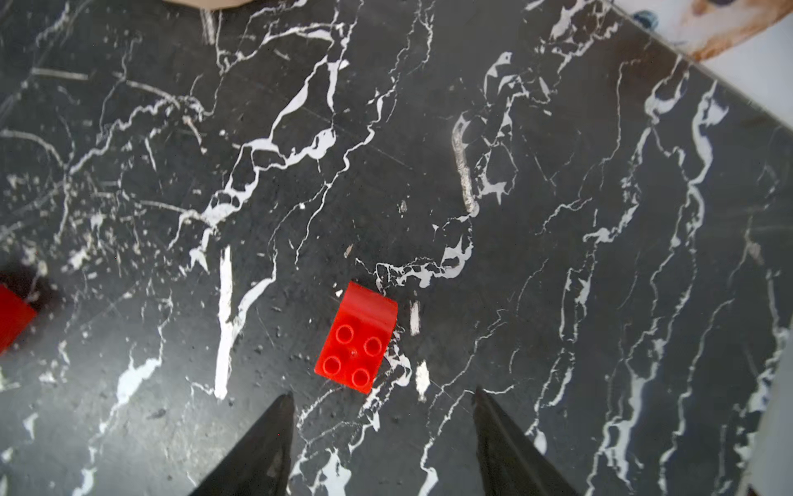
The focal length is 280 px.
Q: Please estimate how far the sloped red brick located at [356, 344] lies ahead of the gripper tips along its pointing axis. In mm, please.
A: 49 mm
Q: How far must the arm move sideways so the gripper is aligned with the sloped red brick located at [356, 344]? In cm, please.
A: 1.6 cm to the left
